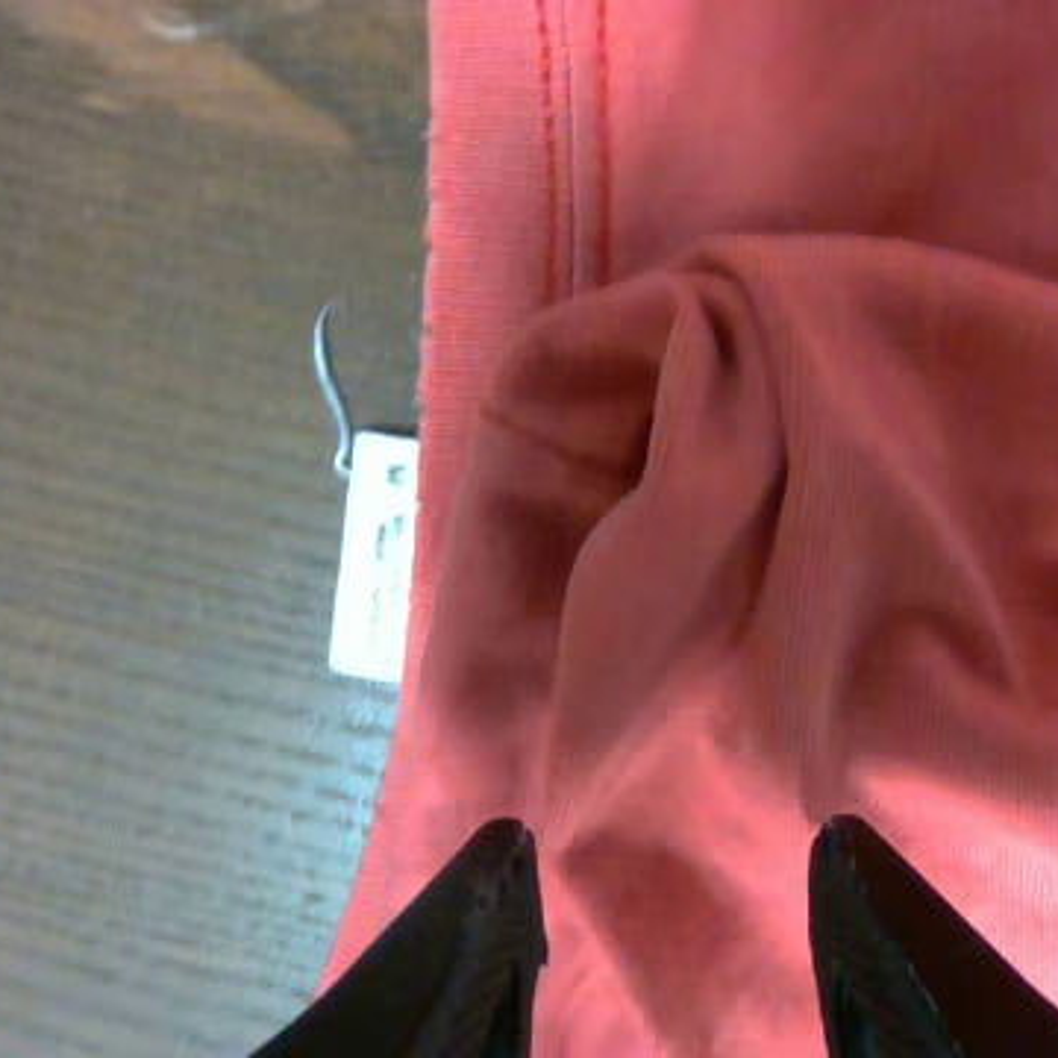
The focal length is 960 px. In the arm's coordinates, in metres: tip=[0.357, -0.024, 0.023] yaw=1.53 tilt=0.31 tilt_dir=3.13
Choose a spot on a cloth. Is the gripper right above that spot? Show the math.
Cloth: at (1015, 424)
Where the gripper would land: (668, 787)
Offset right in the picture ≈ 0.040 m
Offset up in the picture ≈ 0.044 m
Picture right, in the arm's axes = (cos(yaw), sin(yaw)) = (cos(1.53), sin(1.53)) = (0.041, 0.999)
Picture up, in the arm's axes = (-sin(yaw), cos(yaw)) = (-0.999, 0.041)
Move = offset right × picture right + offset up × picture up = 0.040 × (0.041, 0.999) + 0.044 × (-0.999, 0.041) = (-0.042, 0.042) m
Target = tip + move = (0.357, -0.024) + (-0.042, 0.042) = (0.315, 0.018) m
Length of the move = √((-0.042)² + 0.042²) = 0.059 m
Lined up (within 0.02 m)? 0.059 ≥ 0.02, so no
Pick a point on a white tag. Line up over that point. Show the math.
White tag: at (383, 483)
Where the gripper would land: (668, 787)
Offset right in the picture ≈ -0.036 m
Offset up in the picture ≈ 0.036 m
Picture right, in the arm's axes = (cos(yaw), sin(yaw)) = (cos(1.53), sin(1.53)) = (0.041, 0.999)
Picture up, in the arm's axes = (-sin(yaw), cos(yaw)) = (-0.999, 0.041)
Move = offset right × picture right + offset up × picture up = -0.036 × (0.041, 0.999) + 0.036 × (-0.999, 0.041) = (-0.037, -0.034) m
Target = tip + move = (0.357, -0.024) + (-0.037, -0.034) = (0.320, -0.058) m
Length of the move = √((-0.037)² + (-0.034)²) = 0.050 m
Already lined up (within 0.02 m)? 0.050 ≥ 0.02, so no
